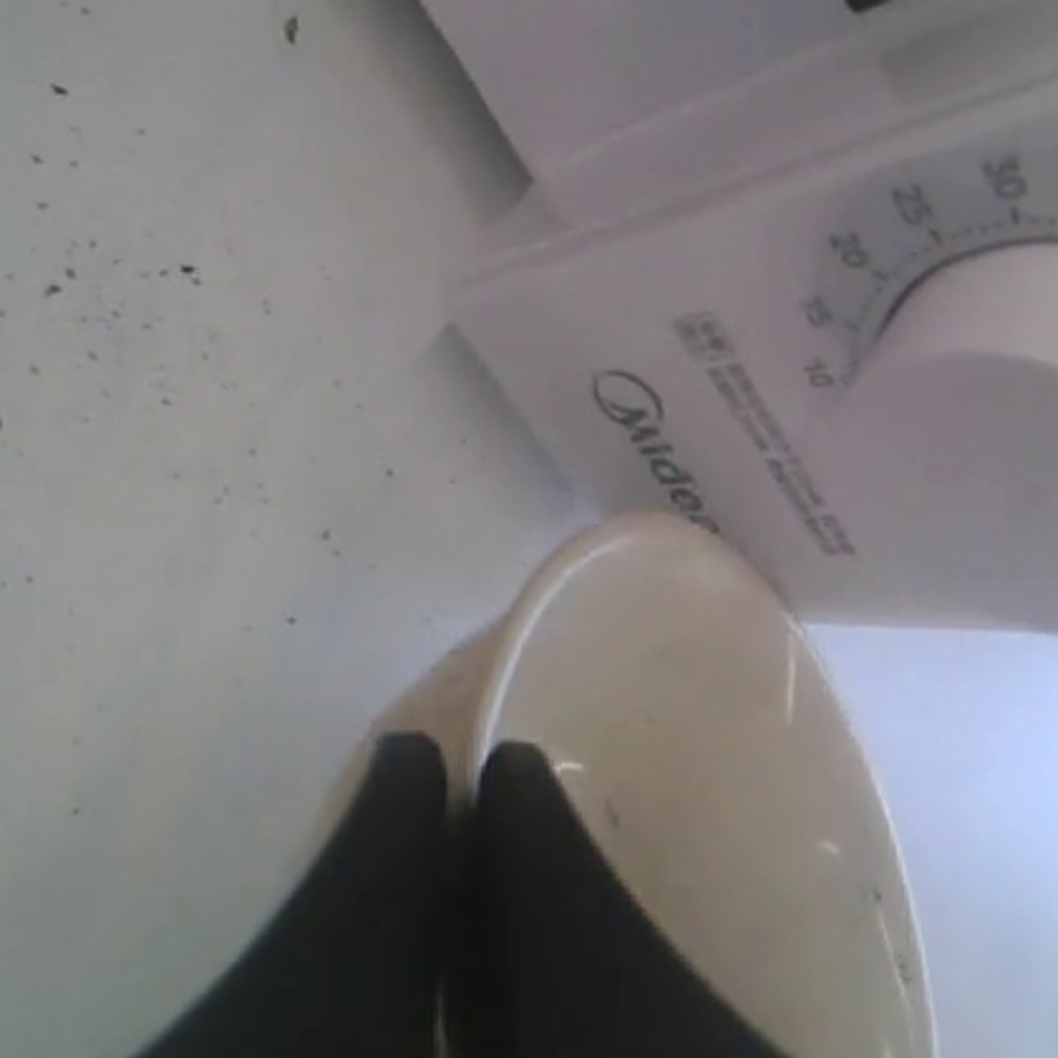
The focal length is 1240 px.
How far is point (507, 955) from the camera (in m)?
0.09
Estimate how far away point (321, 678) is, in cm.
20.2
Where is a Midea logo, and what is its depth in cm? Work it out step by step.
Pixel: (623, 396)
Opposite edges: (604, 372), (704, 499)
Size in pixels = sqrt((704 - 604)^2 + (499 - 372)^2) = 162 px
Real size ≈ 2.4 cm
Depth = focal length * real size / size in pixels = 1240 * 2.4 / 162 = 18.4 cm
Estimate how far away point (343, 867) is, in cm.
9.5
